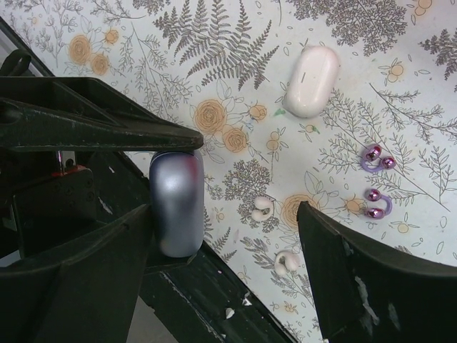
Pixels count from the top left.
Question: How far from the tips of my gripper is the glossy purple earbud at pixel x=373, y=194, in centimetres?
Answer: about 18.2 centimetres

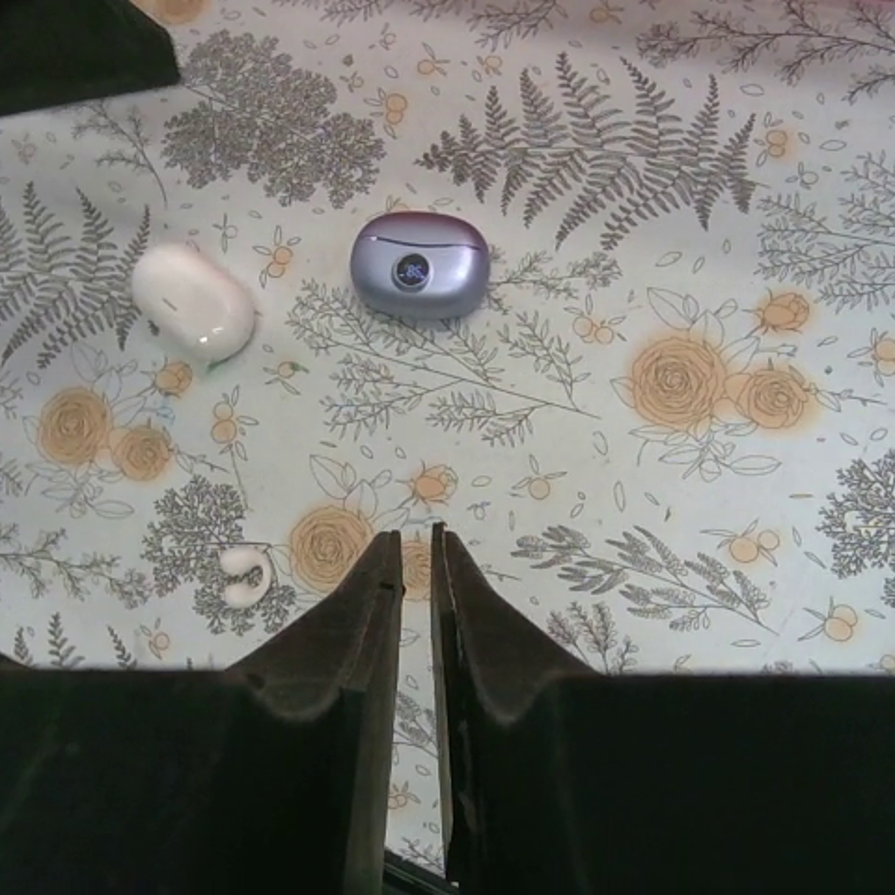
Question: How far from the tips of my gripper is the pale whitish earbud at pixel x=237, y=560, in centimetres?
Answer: about 20.2 centimetres

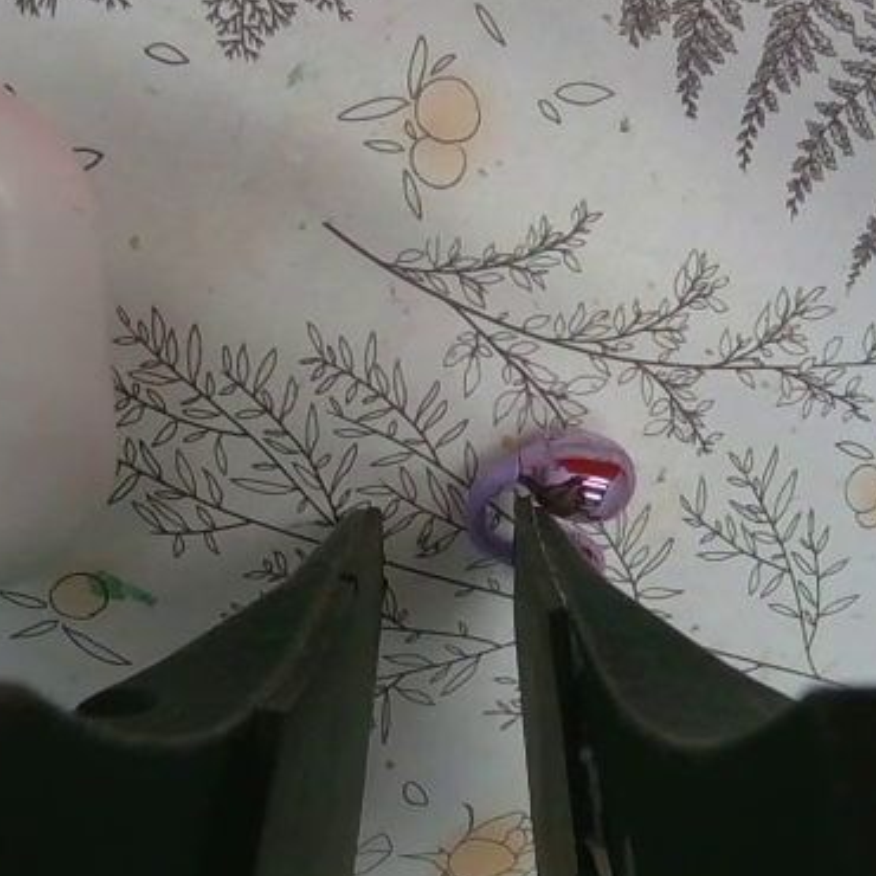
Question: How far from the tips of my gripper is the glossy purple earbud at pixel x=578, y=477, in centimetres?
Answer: about 2.5 centimetres

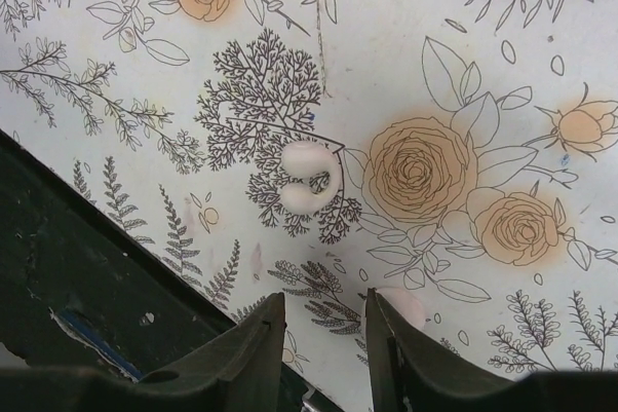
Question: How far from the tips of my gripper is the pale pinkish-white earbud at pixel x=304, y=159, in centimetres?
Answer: about 5.3 centimetres

